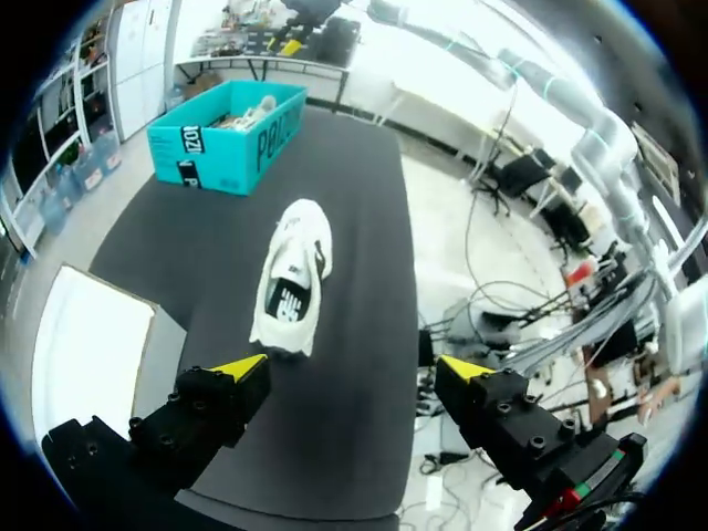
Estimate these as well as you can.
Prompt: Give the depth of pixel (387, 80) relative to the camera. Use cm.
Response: Approx. 216.5 cm.

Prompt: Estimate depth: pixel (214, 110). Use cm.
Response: Approx. 50.9 cm.

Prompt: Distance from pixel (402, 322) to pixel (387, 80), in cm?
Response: Approx. 304.9 cm.

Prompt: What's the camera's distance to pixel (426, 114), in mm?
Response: Approx. 2580 mm.

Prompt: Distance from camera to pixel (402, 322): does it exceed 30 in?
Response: No.

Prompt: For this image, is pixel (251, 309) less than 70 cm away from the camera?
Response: Yes.

